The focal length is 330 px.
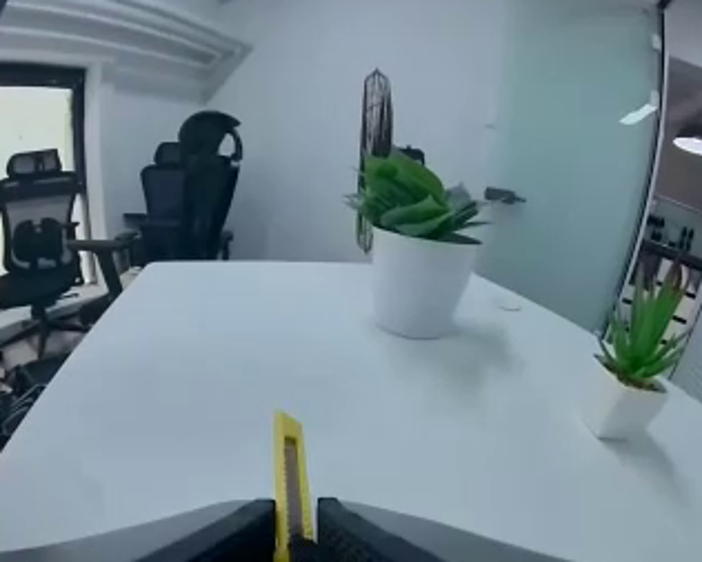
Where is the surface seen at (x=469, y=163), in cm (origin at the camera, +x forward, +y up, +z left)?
(201.0, 71.3, -71.8)

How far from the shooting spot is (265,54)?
242.2 cm

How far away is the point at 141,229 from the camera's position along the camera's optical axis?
1.62 m

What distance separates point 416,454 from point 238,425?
0.366 ft

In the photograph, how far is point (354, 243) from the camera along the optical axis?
2435 millimetres

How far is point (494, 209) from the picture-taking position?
2001mm

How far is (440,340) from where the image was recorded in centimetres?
34.6

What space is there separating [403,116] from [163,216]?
1.62 metres

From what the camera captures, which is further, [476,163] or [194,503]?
[476,163]

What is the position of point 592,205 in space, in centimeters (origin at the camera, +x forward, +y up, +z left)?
(177.2, 45.9, -137.0)

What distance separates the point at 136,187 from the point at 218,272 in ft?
8.04

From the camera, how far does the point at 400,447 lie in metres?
0.19

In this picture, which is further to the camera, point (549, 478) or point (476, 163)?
point (476, 163)

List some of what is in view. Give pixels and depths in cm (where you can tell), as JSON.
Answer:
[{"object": "utility knife", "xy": [289, 534]}, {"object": "small plant", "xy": [636, 358]}, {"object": "white pot", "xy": [420, 252], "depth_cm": 29.5}]

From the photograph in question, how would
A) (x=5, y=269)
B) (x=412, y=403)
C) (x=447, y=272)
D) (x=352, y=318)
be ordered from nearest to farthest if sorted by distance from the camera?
(x=412, y=403), (x=447, y=272), (x=352, y=318), (x=5, y=269)

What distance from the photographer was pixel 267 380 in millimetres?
239

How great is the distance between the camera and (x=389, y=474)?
0.551 feet

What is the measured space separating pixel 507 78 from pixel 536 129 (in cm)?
33.8
